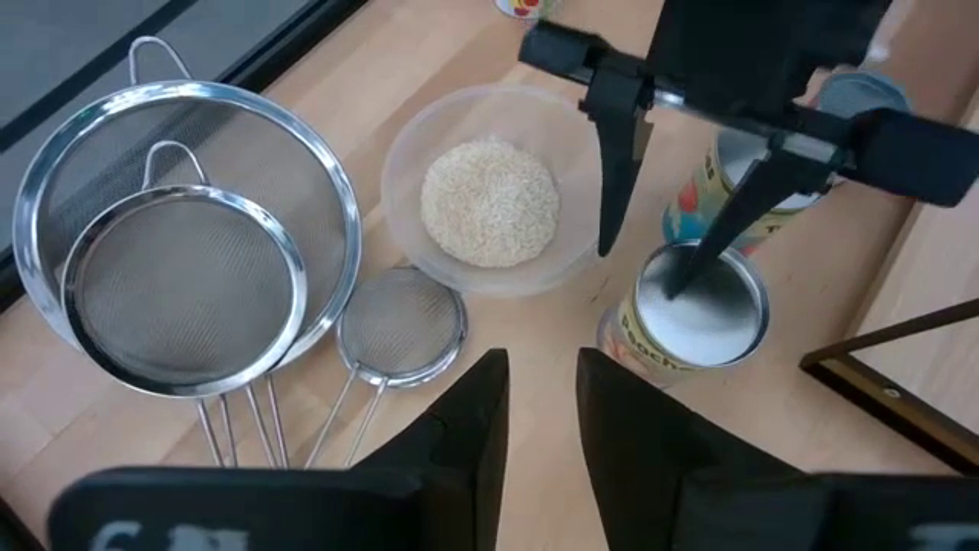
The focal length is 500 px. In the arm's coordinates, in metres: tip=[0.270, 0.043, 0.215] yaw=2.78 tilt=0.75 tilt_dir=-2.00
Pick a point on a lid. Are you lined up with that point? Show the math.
Lid: pixel (709, 326)
Spot straight below the gripper: (488, 447)
Offset right in the image ≈ 0.101 m
Offset up in the image ≈ 0.048 m
Image right, in the arm's axes = (cos(yaw), sin(yaw)) = (cos(2.78), sin(2.78)) = (-0.935, 0.354)
Image up, in the arm's axes = (-sin(yaw), cos(yaw)) = (-0.354, -0.935)
Move = offset right × image right + offset up × image up = 0.101 × (-0.935, 0.354) + 0.048 × (-0.354, -0.935) = (-0.111, -0.009) m
Goal = tip + move = (0.270, 0.043) + (-0.111, -0.009) = (0.159, 0.034) m
Distance to move = √((-0.111)² + (-0.009)²) = 0.111 m
Lined up (within 0.02 m)? 0.111 ≥ 0.02, so no
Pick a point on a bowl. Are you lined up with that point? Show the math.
Bowl: pixel (522, 115)
Spot straight below the gripper: (488, 447)
Offset right in the image ≈ 0.021 m
Offset up in the image ≈ 0.227 m
Image right, in the arm's axes = (cos(yaw), sin(yaw)) = (cos(2.78), sin(2.78)) = (-0.935, 0.354)
Image up, in the arm's axes = (-sin(yaw), cos(yaw)) = (-0.354, -0.935)
Move = offset right × image right + offset up × image up = 0.021 × (-0.935, 0.354) + 0.227 × (-0.354, -0.935) = (-0.100, -0.205) m
Goal = tip + move = (0.270, 0.043) + (-0.100, -0.205) = (0.170, -0.162) m
Distance to move = √((-0.100)² + (-0.205)²) = 0.228 m
Lined up (within 0.02 m)? 0.228 ≥ 0.02, so no
